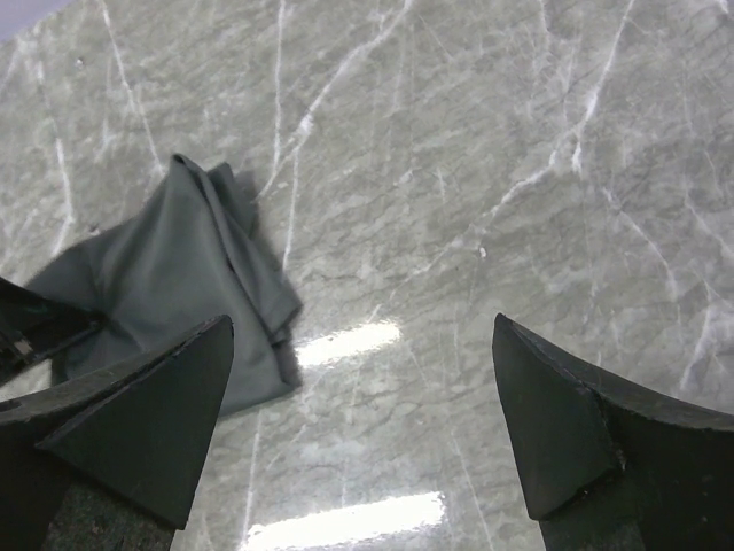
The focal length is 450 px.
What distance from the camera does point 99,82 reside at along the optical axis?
1.537 ft

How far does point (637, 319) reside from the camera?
0.283 meters

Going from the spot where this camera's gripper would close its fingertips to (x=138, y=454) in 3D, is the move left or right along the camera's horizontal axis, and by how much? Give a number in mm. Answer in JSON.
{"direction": "left", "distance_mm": 43}

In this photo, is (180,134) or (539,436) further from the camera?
(180,134)

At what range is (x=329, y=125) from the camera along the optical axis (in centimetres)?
37.5

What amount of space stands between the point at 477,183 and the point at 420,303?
9.7cm

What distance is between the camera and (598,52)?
0.321 meters

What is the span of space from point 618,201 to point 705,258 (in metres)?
0.062

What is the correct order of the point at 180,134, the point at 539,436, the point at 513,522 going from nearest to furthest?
the point at 539,436
the point at 513,522
the point at 180,134

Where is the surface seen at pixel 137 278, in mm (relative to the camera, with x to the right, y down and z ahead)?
(-203, 4, 381)

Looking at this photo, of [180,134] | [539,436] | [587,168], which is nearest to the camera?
[539,436]

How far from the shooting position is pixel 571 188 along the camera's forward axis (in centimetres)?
31.0

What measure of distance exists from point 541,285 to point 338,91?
22.9cm

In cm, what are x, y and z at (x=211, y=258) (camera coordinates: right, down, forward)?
(-13.0, -1.1, 35.8)

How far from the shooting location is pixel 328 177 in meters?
0.367

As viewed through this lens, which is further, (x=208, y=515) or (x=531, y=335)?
(x=208, y=515)

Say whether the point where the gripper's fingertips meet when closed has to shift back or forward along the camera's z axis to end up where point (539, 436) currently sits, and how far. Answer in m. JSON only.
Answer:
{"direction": "back", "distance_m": 0.044}

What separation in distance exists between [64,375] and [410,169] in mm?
358

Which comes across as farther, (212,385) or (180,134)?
(180,134)

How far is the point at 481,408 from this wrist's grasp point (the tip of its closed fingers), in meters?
0.185

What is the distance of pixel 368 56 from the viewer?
14.83 inches

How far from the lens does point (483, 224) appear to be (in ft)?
1.060

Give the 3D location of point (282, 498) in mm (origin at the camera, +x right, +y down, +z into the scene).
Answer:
(-69, 166, 330)

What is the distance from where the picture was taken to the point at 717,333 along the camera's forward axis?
0.269 metres

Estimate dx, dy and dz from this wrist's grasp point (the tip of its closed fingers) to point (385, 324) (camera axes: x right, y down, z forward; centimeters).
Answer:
(1.3, 1.9, 18.2)

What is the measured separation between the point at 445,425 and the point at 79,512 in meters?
0.259

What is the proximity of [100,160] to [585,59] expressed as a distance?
447 millimetres
